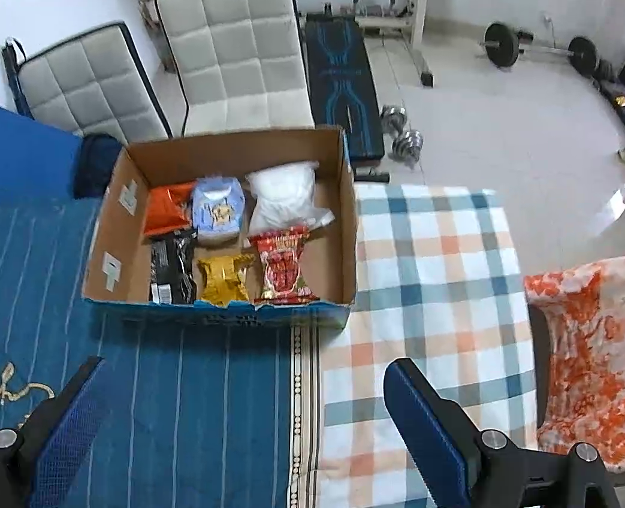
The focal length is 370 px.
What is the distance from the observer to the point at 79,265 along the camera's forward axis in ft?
1.692

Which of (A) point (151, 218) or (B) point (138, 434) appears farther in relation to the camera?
(A) point (151, 218)

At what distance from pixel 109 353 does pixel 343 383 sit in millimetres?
329

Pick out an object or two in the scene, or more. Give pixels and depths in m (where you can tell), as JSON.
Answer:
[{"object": "checked cloth", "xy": [423, 302], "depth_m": 0.485}, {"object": "orange-patterned chair", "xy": [611, 357]}, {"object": "weight bench", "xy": [340, 63], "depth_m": 1.509}]

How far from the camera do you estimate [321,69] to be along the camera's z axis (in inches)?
58.91

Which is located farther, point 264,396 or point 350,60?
point 350,60

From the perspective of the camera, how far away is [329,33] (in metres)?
1.590

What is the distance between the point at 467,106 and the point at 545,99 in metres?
0.618

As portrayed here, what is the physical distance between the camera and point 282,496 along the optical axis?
1.260ft

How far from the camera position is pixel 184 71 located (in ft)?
3.214

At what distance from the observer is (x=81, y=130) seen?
3.008 feet

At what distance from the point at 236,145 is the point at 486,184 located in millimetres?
1286

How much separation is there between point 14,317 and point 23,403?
153 millimetres

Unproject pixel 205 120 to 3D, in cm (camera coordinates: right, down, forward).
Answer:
(-31.8, -41.5, 105.7)

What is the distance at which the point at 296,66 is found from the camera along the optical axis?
1.025m

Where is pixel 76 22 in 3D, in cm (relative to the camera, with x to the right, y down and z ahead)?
(-82.4, -88.0, 96.1)

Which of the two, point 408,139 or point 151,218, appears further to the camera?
point 408,139

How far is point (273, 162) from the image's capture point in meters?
0.531
